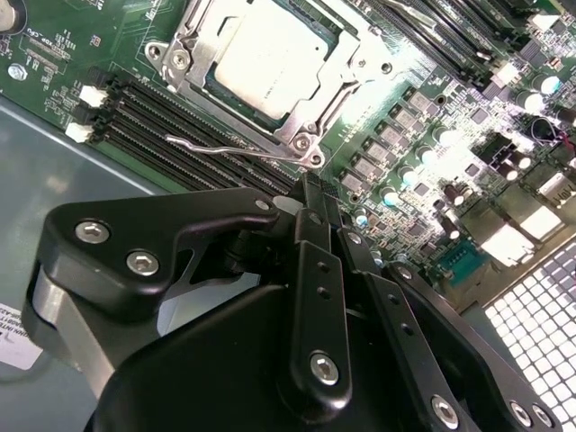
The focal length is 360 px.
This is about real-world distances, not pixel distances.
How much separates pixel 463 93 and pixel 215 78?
12.0 centimetres

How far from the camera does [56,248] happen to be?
67mm

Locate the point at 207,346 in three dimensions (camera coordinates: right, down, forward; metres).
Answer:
(-0.015, 0.025, 0.067)

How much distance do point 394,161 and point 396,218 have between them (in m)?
0.04

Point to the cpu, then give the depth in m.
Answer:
(270, 64), 0.161 m

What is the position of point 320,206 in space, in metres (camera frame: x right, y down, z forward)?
(0.013, -0.003, 0.139)

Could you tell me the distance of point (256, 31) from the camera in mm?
155

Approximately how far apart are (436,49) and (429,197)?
0.255ft

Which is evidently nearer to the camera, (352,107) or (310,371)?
(310,371)

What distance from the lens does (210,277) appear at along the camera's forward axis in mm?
107

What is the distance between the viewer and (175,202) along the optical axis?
0.311 feet

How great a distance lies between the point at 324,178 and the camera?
0.20 m

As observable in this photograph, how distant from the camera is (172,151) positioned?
0.616ft

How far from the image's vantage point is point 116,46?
0.543ft

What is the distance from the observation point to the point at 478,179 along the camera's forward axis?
19.4 centimetres

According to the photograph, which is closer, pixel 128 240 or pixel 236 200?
pixel 128 240

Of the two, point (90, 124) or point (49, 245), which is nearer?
point (49, 245)

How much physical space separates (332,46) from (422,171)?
82 millimetres
